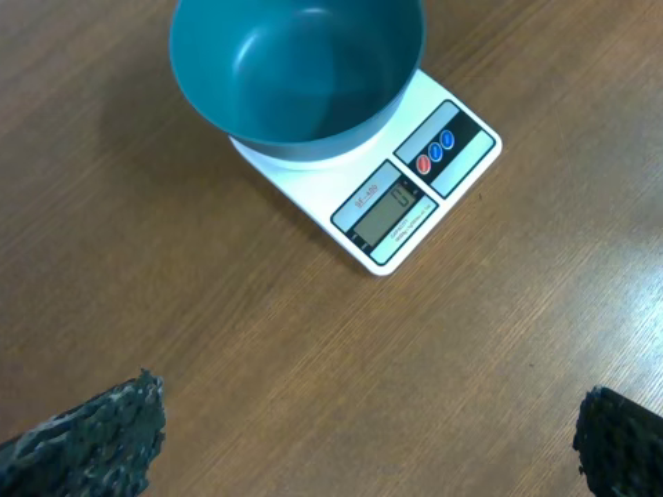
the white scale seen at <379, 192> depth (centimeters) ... 35.0
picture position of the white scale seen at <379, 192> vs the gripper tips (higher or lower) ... higher
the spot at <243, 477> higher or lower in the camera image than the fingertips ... lower
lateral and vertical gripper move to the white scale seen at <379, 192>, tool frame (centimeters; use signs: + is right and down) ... (+0.1, +4.2)
